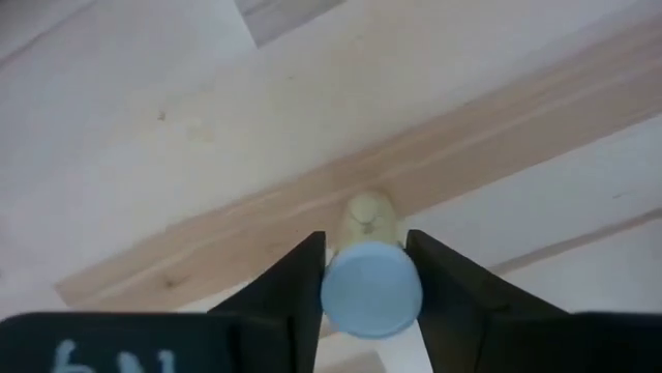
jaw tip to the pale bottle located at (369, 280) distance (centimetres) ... 2.7
